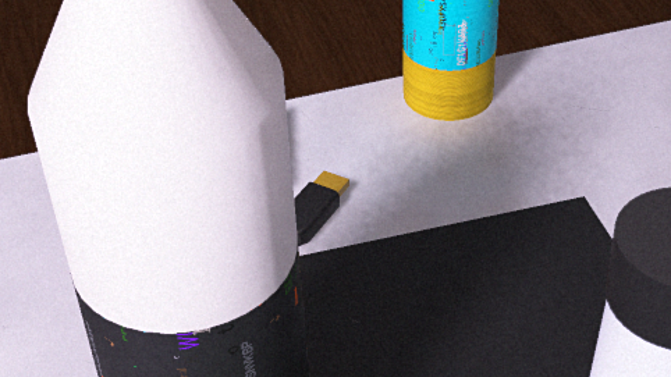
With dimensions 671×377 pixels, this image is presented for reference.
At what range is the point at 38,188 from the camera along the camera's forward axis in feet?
2.340

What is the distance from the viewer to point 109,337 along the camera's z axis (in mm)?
423

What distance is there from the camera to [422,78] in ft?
2.406

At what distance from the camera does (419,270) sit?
25.40 inches

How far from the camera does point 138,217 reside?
1.223 ft

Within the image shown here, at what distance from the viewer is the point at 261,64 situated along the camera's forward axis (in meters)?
0.379

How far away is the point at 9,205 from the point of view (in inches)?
27.66

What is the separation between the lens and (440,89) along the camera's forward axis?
0.732m

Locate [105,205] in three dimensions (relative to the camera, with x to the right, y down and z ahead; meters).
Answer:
(-0.075, 0.005, 0.372)

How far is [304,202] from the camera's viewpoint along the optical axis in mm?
672
